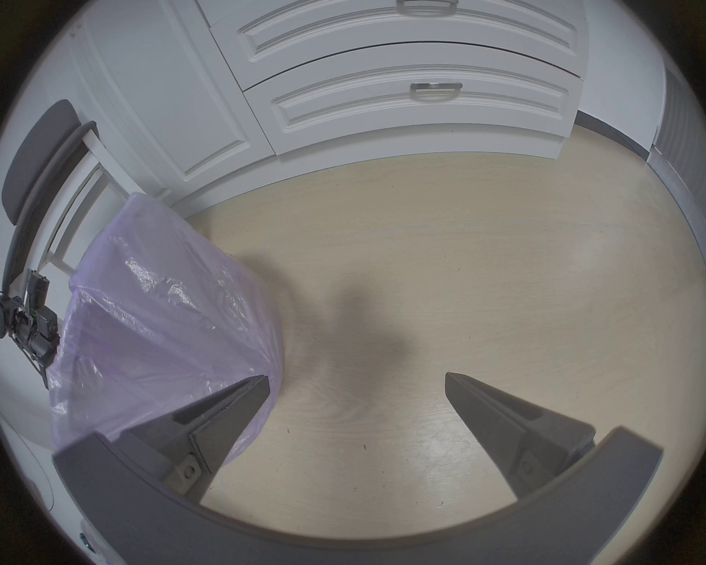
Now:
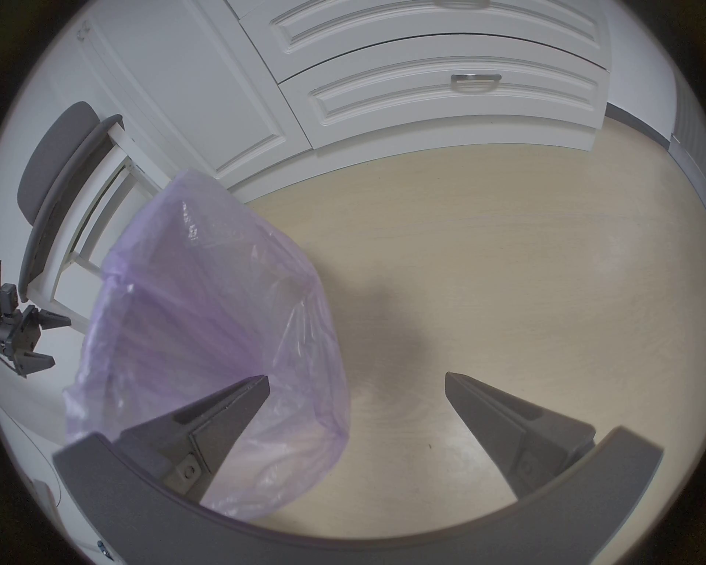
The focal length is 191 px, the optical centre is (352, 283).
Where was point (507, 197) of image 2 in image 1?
[458, 205]
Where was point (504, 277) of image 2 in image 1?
[443, 284]
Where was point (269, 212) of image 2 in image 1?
[233, 215]
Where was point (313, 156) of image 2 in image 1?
[276, 161]
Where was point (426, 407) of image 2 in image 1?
[360, 408]
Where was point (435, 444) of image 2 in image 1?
[369, 445]
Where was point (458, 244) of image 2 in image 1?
[401, 251]
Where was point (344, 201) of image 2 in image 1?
[301, 207]
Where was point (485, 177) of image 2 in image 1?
[438, 186]
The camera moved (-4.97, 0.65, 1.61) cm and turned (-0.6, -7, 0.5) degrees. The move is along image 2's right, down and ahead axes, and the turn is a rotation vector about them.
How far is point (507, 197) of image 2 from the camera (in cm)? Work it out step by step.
Same point in image 1: (458, 205)
Lens distortion: too large to triangulate
Estimated depth ≈ 26.7 cm
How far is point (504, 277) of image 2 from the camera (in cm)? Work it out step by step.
Same point in image 1: (443, 284)
Lens distortion: too large to triangulate
Estimated depth ≈ 21.7 cm
